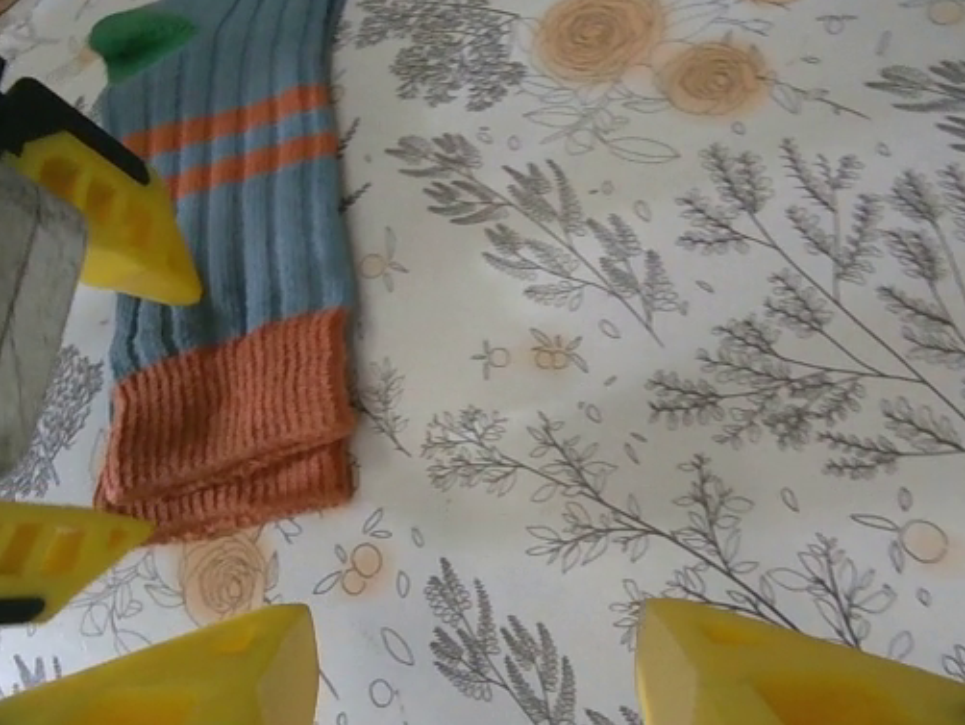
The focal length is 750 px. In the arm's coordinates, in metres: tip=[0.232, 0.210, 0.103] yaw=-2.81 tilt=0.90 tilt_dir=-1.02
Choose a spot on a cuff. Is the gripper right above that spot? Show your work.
Cuff: at (233, 418)
Where the gripper would land: (577, 664)
Offset right in the image: about -0.089 m
Offset up in the image: about 0.064 m
Image right, in the arm's axes = (cos(yaw), sin(yaw)) = (cos(-2.81), sin(-2.81)) = (-0.946, -0.326)
Image up, in the arm's axes = (-sin(yaw), cos(yaw)) = (0.326, -0.946)
Move = offset right * image right + offset up * image up = -0.089 * (-0.946, -0.326) + 0.064 * (0.326, -0.946) = (0.105, -0.032) m
Target = tip + move = (0.232, 0.210) + (0.105, -0.032) = (0.337, 0.178) m
Length of the move = sqrt(0.105^2 + (-0.032)^2) = 0.110 m
Lined up (within 0.02 m)? 0.110 >= 0.02, so no
